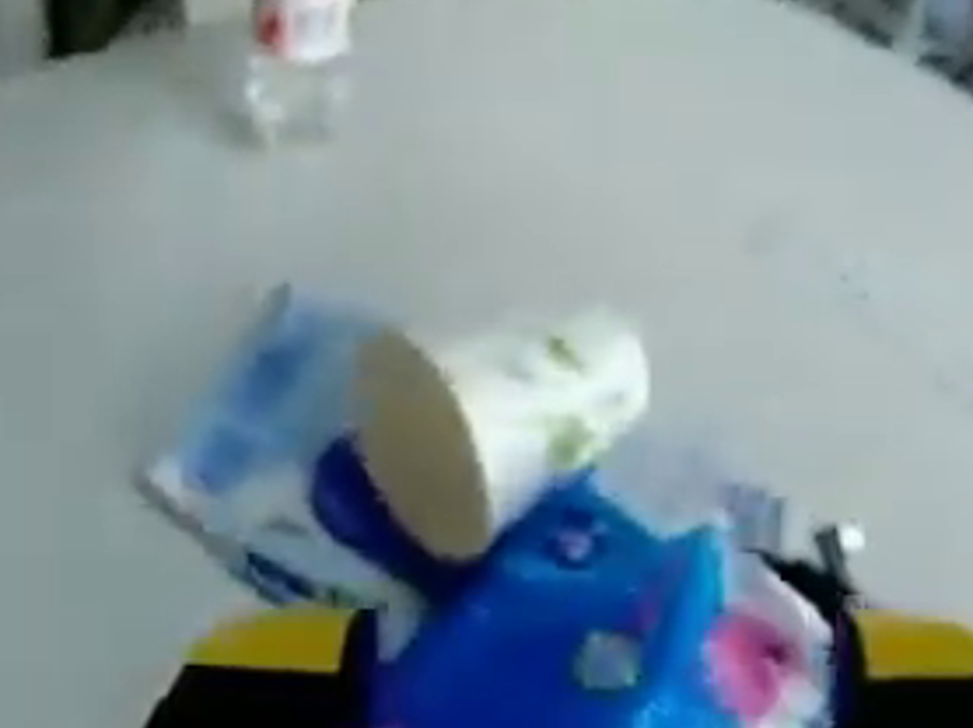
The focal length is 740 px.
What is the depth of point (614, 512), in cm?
21.8
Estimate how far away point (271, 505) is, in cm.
22.8
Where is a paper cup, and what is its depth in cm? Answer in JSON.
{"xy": [474, 421], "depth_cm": 18.8}
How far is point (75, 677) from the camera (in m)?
0.163
